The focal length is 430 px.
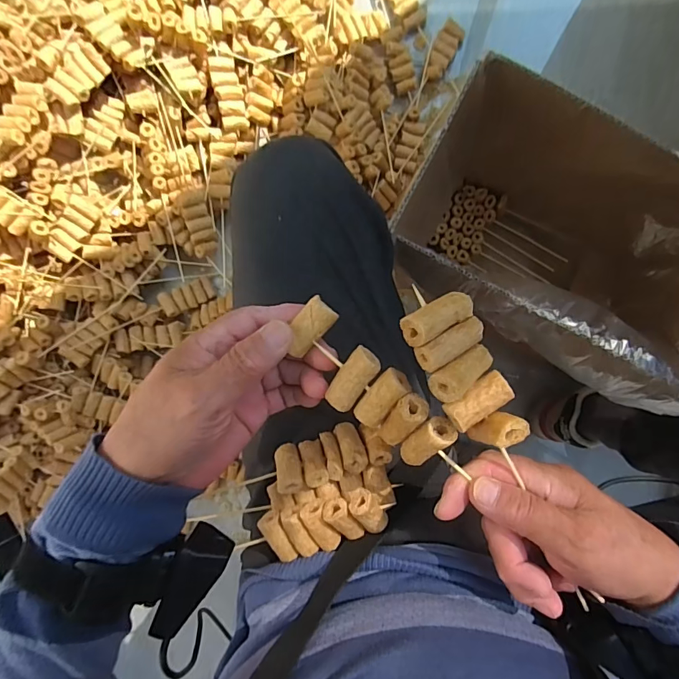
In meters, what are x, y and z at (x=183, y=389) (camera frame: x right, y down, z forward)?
(-0.079, 0.028, 0.236)

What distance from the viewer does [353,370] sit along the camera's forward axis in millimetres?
255

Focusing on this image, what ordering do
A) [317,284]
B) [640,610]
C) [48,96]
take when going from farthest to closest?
[48,96] → [317,284] → [640,610]

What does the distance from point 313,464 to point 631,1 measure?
0.89m

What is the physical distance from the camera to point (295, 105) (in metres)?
0.71

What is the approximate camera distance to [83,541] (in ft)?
0.78

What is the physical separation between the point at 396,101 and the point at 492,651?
75.9 centimetres

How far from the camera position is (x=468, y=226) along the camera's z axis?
68.0 centimetres

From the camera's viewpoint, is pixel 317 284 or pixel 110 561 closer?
pixel 110 561

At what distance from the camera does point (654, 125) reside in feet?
2.33

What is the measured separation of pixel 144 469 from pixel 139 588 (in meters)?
0.09

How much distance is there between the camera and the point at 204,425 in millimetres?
240

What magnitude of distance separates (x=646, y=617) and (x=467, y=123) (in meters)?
0.46

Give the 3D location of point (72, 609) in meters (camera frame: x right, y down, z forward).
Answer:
(-0.142, 0.148, 0.240)

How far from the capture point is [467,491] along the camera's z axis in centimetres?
24.7

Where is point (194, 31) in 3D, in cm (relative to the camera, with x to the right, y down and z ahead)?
(-19.4, -42.2, 67.6)

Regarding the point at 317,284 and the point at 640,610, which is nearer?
the point at 640,610

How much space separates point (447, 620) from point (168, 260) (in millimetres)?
668

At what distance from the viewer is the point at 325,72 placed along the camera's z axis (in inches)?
27.28

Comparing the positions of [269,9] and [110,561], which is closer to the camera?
[110,561]

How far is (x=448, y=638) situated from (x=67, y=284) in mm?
708

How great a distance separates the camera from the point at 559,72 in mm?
722

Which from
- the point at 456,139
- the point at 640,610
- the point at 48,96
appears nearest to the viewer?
the point at 640,610
